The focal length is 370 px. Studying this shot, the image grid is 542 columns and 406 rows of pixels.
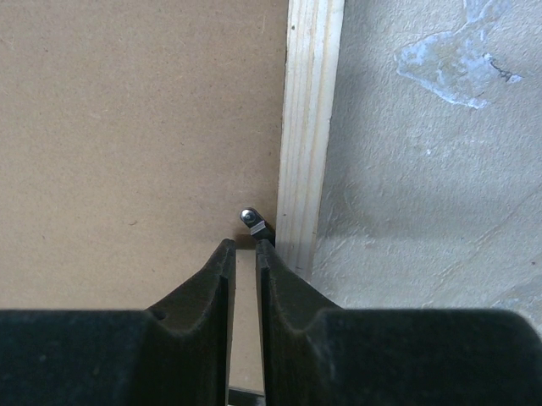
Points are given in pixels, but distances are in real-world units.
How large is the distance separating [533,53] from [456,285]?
0.297 ft

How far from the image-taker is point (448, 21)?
4.36 inches

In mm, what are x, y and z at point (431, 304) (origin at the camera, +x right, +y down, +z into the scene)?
(70, 45, 164)

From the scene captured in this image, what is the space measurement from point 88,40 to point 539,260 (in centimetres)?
18.7

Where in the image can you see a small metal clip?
(255, 220)

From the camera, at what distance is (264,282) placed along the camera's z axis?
0.346 feet

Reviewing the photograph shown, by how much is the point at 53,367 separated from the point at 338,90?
0.380 feet

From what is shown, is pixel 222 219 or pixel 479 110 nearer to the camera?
pixel 479 110

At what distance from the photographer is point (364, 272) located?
0.161m

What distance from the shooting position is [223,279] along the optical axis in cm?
10.1

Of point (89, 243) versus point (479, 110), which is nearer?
point (479, 110)

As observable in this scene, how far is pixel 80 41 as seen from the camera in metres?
0.128

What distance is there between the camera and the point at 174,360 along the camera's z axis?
47 millimetres

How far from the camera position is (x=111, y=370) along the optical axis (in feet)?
0.099

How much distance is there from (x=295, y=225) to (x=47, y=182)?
0.111 meters

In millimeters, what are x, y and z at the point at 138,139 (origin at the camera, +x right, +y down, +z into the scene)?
(-53, -25, 144)

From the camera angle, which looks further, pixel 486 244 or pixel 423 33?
pixel 486 244

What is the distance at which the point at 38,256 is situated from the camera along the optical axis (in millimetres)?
180
